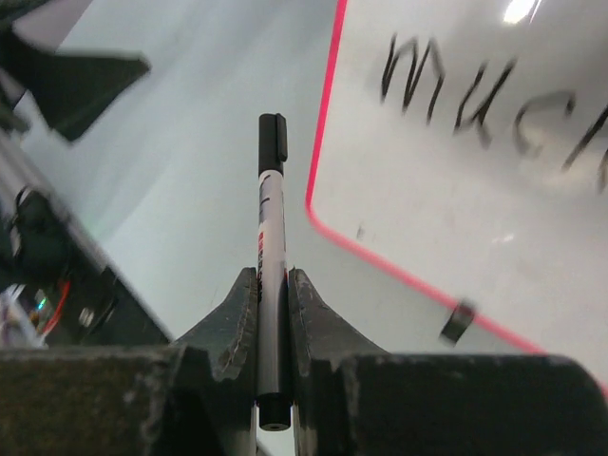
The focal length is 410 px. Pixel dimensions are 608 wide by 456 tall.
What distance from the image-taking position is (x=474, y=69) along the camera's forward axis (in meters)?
0.216

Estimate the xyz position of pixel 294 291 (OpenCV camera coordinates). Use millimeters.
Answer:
(-3, 18, 116)

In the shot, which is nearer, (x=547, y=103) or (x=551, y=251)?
(x=547, y=103)

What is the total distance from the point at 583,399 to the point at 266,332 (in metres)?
0.084

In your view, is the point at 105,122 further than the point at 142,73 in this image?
Yes

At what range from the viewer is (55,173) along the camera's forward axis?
19.31 inches

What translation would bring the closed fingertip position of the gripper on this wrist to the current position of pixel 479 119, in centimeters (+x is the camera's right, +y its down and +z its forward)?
(10.5, -7.7, 7.9)

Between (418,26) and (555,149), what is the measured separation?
9.5 centimetres

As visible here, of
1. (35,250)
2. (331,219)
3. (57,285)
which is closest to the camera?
(331,219)

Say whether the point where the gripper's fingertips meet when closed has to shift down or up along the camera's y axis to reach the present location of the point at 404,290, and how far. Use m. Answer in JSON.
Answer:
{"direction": "down", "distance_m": 0.033}

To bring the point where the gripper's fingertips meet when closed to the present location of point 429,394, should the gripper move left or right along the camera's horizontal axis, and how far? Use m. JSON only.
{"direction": "right", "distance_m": 0.020}

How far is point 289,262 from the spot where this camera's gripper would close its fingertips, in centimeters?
22.5

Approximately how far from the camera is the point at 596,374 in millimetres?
268

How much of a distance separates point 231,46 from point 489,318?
0.369m

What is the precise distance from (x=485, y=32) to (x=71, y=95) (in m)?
0.250

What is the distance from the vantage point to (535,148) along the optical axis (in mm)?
220

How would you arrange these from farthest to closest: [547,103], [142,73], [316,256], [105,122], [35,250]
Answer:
1. [105,122]
2. [35,250]
3. [316,256]
4. [142,73]
5. [547,103]

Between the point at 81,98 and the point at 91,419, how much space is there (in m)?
0.283

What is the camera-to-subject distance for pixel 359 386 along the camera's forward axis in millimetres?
35

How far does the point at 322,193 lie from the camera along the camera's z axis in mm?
325

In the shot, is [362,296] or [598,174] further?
[362,296]

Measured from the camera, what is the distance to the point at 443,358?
3.5cm

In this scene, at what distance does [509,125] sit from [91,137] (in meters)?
0.455

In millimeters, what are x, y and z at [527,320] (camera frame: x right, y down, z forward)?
(146, 61, 276)

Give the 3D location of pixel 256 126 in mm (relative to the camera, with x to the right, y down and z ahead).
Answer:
(-49, -103, 413)

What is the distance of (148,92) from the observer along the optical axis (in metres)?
0.469

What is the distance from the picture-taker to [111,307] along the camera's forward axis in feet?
1.358
